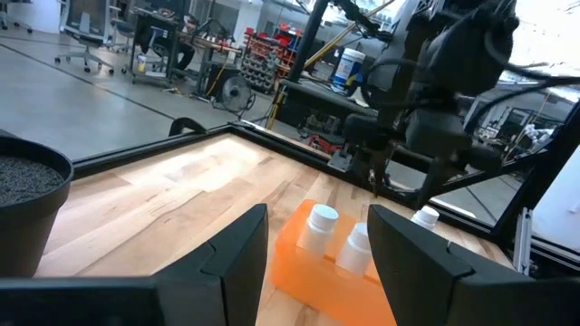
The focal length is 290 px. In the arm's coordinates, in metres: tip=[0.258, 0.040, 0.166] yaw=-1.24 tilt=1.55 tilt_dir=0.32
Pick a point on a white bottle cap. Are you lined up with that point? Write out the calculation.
White bottle cap: pixel (323, 217)
Going straight down, the gripper lands: below the image
Error right in the image ≈ 0.074 m
Error up in the image ≈ 0.241 m
Image right, in the arm's axes = (cos(yaw), sin(yaw)) = (cos(-1.24), sin(-1.24)) = (0.325, -0.946)
Image up, in the arm's axes = (-sin(yaw), cos(yaw)) = (0.946, 0.325)
Move = error right × image right + error up × image up = 0.074 × (0.325, -0.946) + 0.241 × (0.946, 0.325) = (0.252, 0.008) m
Target = tip + move = (0.258, 0.040) + (0.252, 0.008) = (0.510, 0.048) m
Distance to move = √(0.252² + 0.008²) = 0.252 m
Lined up (within 0.02 m)? 0.252 ≥ 0.02, so no
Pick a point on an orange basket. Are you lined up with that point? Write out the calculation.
Orange basket: pixel (345, 294)
Going straight down, the gripper lands: below the image
Error right in the image ≈ 0.099 m
Error up in the image ≈ 0.141 m
Image right, in the arm's axes = (cos(yaw), sin(yaw)) = (cos(-1.24), sin(-1.24)) = (0.325, -0.946)
Image up, in the arm's axes = (-sin(yaw), cos(yaw)) = (0.946, 0.325)
Move = error right × image right + error up × image up = 0.099 × (0.325, -0.946) + 0.141 × (0.946, 0.325) = (0.166, -0.048) m
Target = tip + move = (0.258, 0.040) + (0.166, -0.048) = (0.424, -0.008) m
Distance to move = √(0.166² + (-0.048)²) = 0.173 m
Lined up (within 0.02 m)? 0.173 ≥ 0.02, so no
